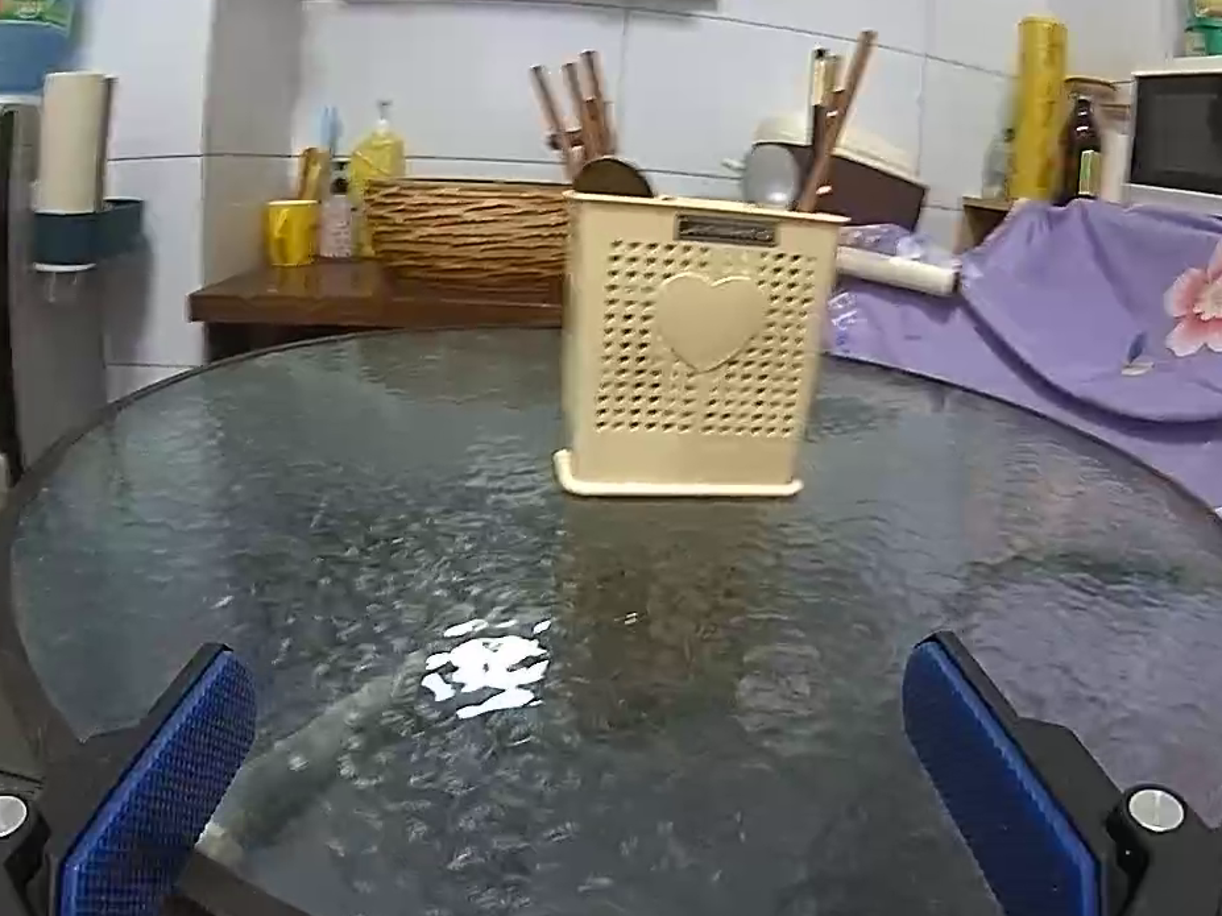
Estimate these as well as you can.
What is the distance between the camera and the cream utensil basket @ x=696, y=302? Tell me briefly.
I'd estimate 0.400 m.
Does the cream utensil basket @ x=696, y=302 measure wider than 0.08 m across? (yes/no)
yes
